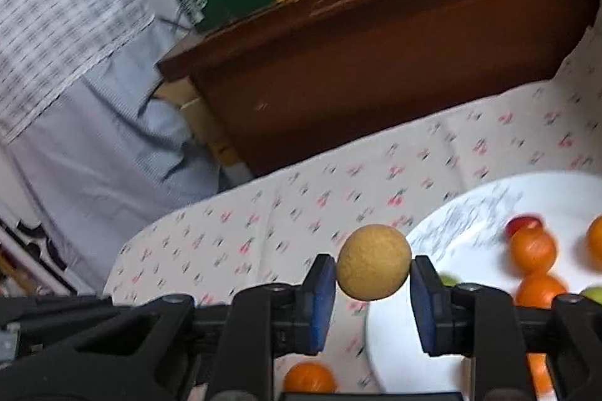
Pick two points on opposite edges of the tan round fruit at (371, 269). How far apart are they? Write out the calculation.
Real size: about 2.6 cm
Opposite edges: (362, 301), (384, 225)
Size in pixels = sqrt((384 - 362)^2 + (301 - 225)^2) = 79 px
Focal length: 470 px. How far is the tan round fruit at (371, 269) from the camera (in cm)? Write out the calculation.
Depth = focal length * real size / size in pixels = 470 * 2.6 / 79 = 15.5 cm
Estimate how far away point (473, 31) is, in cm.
42.2
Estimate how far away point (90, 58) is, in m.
0.61
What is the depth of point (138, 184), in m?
0.68
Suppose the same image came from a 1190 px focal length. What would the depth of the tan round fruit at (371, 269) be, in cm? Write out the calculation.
Depth = focal length * real size / size in pixels = 1190 * 2.6 / 79 = 39.2 cm
